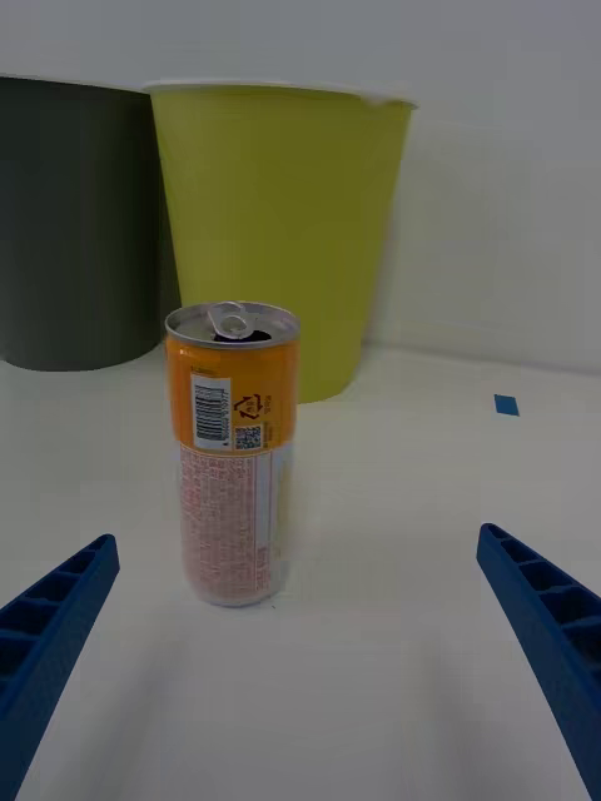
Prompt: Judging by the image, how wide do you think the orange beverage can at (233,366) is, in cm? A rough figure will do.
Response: Approx. 4cm

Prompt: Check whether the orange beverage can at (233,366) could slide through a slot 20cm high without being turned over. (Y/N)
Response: Y

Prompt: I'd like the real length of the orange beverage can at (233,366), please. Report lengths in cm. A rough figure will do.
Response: Approx. 14cm

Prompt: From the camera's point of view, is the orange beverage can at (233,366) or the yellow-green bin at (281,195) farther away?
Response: The yellow-green bin

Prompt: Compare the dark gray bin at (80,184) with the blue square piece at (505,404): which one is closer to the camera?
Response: The dark gray bin

